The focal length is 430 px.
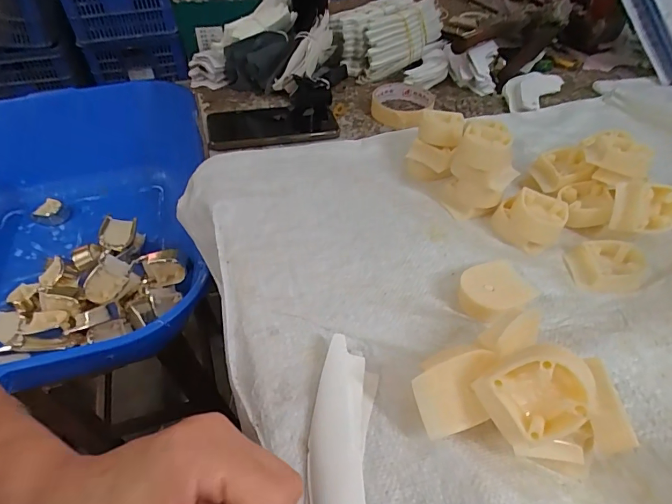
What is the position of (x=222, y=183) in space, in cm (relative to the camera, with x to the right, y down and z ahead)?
(-12.4, -7.5, 46.7)

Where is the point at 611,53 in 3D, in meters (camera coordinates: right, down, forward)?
(0.485, -0.349, 0.752)

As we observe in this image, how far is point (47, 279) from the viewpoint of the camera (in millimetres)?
640

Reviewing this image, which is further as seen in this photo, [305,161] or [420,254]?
[305,161]

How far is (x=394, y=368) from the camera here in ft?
1.067

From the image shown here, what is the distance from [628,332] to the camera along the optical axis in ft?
1.113

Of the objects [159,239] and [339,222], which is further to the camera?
[159,239]

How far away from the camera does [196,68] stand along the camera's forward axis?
2.084 feet

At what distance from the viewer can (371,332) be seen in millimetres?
346

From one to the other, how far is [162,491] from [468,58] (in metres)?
0.705

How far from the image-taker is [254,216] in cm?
43.7

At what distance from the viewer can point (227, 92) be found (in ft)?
2.081

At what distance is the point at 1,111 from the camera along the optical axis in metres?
0.787

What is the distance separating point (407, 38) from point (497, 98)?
0.174m

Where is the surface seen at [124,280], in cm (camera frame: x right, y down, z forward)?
(-28.4, 3.8, 57.6)

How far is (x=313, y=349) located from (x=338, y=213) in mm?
162

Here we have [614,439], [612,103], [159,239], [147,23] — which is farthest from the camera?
[147,23]

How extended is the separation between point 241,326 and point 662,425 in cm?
31.5

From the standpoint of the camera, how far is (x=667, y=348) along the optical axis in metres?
0.327

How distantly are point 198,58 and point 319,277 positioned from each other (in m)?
0.431

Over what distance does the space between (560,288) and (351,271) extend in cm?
19.1

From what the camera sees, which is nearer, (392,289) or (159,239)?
(392,289)

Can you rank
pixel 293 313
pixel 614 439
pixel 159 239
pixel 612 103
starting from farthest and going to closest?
1. pixel 159 239
2. pixel 612 103
3. pixel 293 313
4. pixel 614 439
